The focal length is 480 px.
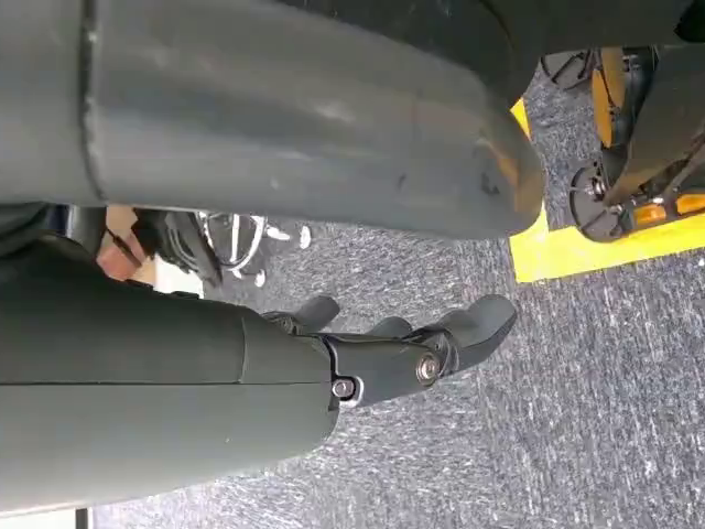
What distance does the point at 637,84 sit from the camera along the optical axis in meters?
0.19

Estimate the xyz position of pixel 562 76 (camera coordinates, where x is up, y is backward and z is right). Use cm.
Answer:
(15.9, -39.0, 17.7)

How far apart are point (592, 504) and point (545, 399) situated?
8.5 cm

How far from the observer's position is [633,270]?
0.35m

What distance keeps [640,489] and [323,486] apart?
1.208 feet

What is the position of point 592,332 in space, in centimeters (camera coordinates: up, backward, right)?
(-5.5, -37.3, 19.4)

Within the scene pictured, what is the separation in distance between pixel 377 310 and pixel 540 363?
0.676 feet

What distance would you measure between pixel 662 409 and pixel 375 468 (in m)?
0.30

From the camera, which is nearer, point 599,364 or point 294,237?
point 599,364

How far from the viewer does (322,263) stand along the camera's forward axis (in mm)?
630

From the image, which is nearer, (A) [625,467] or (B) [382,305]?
(A) [625,467]

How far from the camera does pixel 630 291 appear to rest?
354 mm

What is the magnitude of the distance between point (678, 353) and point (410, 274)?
0.864ft

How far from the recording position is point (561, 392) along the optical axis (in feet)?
1.26

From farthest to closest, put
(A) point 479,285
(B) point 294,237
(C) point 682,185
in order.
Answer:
(B) point 294,237 > (A) point 479,285 > (C) point 682,185

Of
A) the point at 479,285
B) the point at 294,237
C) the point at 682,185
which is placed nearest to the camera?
the point at 682,185

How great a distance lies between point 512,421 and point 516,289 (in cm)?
11.7

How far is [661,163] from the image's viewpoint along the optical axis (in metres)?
0.25

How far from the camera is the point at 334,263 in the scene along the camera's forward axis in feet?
2.01

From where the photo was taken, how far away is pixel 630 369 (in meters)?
0.35

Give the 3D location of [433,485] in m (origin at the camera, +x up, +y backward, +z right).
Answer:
(-0.219, -0.465, 0.081)

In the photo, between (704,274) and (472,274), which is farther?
(472,274)

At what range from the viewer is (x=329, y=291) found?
0.62 m
